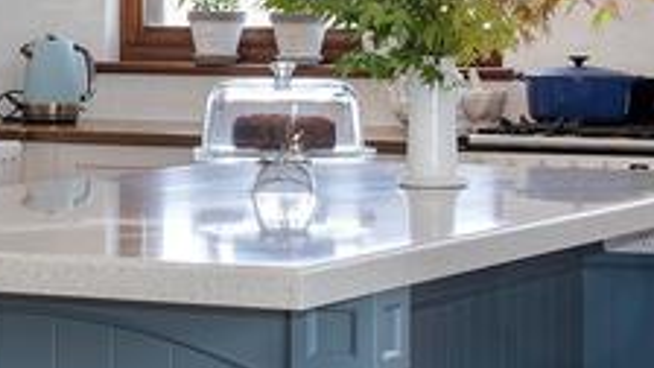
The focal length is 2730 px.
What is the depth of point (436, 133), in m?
4.934
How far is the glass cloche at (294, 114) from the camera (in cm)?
499.2
